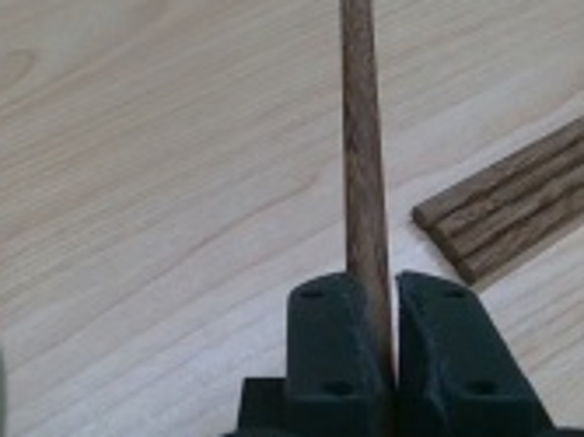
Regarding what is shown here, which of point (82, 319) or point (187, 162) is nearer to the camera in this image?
point (82, 319)

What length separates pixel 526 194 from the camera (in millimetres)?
221

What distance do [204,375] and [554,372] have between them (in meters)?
0.090

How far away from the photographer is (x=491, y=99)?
0.252m

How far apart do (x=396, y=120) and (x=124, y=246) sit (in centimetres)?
9.5

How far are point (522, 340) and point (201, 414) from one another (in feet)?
0.282

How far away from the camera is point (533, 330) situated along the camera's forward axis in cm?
20.0

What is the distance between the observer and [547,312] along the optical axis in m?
0.203

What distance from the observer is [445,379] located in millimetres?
77

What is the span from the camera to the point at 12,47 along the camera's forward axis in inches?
10.14

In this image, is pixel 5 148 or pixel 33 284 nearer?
pixel 33 284

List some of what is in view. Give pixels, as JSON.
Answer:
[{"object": "chopstick", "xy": [361, 85]}]

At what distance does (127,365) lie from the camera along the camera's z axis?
189 mm

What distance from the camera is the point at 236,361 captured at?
0.625 feet

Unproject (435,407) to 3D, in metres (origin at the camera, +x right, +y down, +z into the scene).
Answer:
(0.015, 0.020, 0.077)

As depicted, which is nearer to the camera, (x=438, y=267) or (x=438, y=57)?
(x=438, y=267)

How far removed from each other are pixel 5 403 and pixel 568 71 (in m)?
0.206

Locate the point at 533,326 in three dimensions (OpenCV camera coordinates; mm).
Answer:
(65, 29, 200)
